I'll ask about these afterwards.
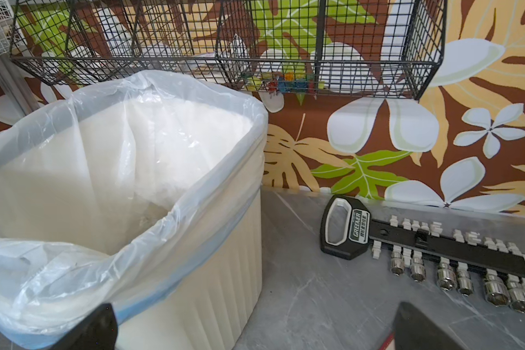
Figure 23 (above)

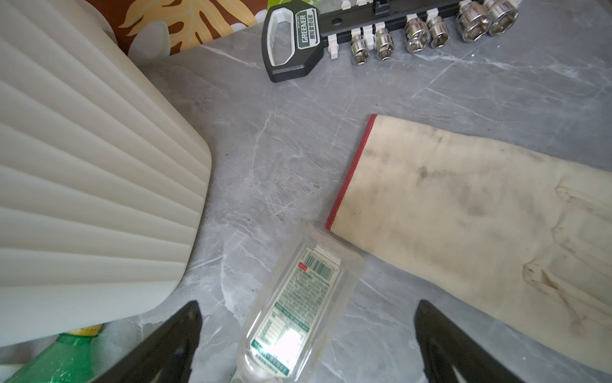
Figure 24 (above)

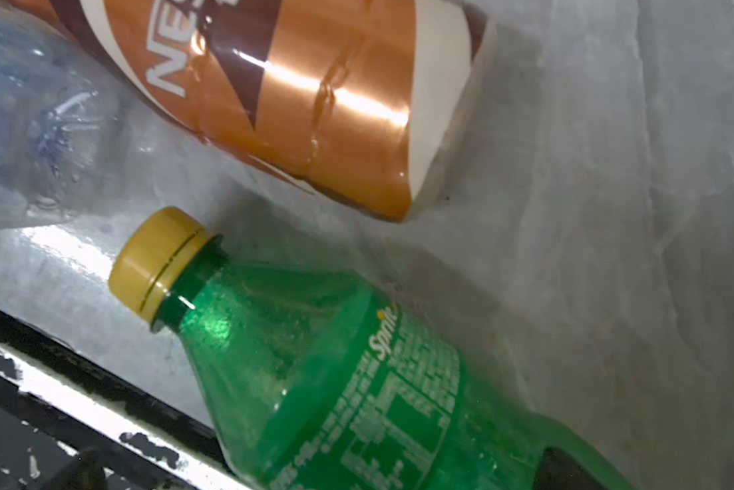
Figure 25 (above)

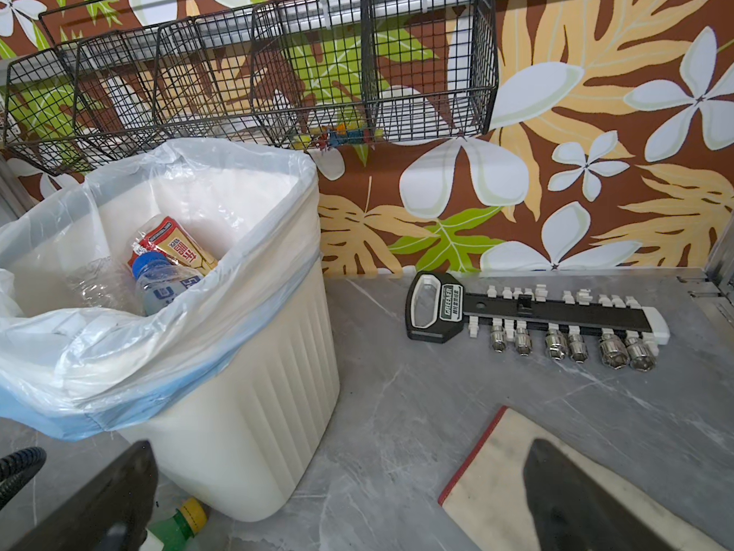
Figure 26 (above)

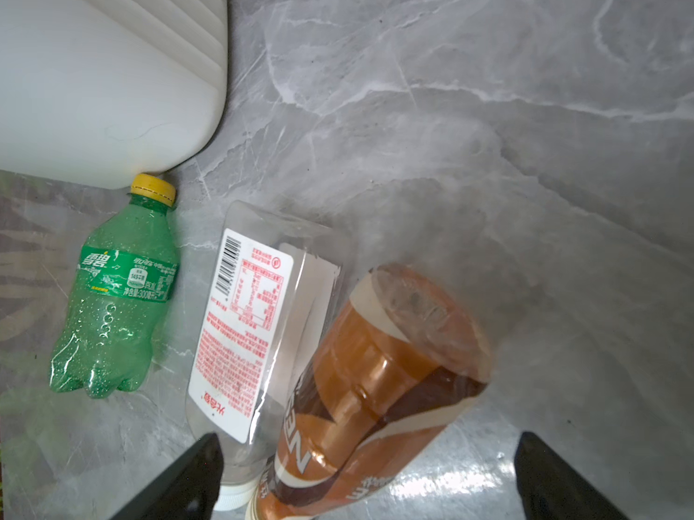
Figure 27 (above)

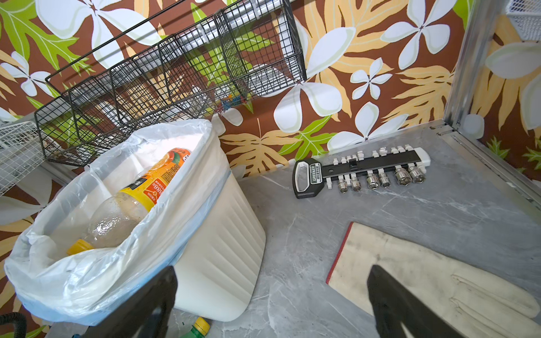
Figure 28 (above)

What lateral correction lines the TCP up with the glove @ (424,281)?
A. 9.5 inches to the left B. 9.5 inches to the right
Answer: B.
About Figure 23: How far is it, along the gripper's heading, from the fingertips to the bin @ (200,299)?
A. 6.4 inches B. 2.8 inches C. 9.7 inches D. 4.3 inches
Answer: D.
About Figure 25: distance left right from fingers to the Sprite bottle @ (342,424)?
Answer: 0.3 inches to the right.
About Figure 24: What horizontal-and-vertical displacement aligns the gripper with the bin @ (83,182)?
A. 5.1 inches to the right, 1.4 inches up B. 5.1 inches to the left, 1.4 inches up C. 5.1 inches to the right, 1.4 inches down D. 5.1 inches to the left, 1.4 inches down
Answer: B.
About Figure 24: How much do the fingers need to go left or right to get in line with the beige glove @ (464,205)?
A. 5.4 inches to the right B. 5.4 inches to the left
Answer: A.
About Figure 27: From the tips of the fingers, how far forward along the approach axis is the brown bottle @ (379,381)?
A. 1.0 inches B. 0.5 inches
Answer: B.
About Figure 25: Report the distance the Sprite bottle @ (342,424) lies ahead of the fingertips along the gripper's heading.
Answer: 0.4 inches.
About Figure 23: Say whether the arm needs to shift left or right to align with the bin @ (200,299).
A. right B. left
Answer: B.
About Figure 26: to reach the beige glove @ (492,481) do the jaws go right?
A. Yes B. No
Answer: A.
